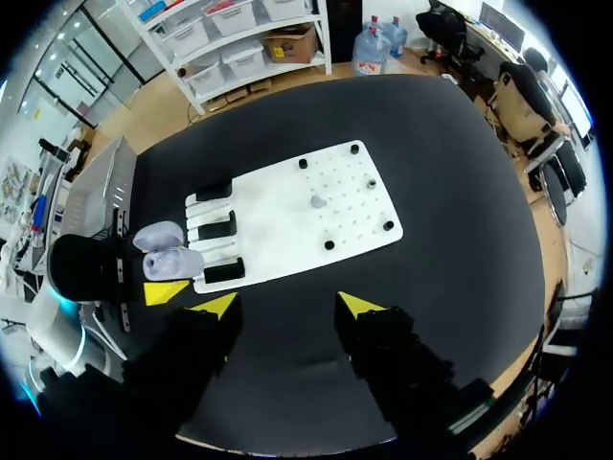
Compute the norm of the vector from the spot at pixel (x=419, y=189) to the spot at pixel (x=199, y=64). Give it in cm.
The spot at pixel (x=419, y=189) and the spot at pixel (x=199, y=64) are 171.9 cm apart.
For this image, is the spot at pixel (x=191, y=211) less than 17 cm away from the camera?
No
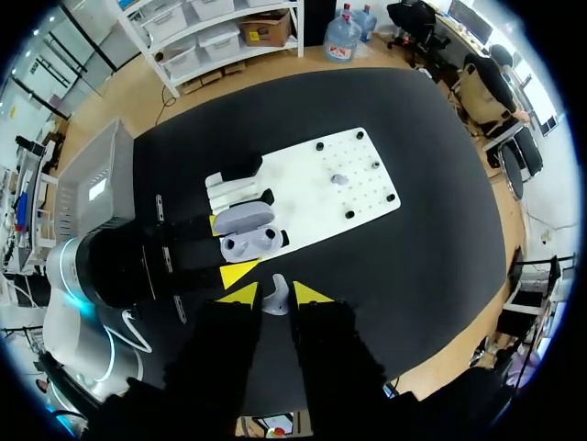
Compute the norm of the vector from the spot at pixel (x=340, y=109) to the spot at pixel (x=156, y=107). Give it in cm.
The spot at pixel (x=340, y=109) and the spot at pixel (x=156, y=107) are 176.6 cm apart.
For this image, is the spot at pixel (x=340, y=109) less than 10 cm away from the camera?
No
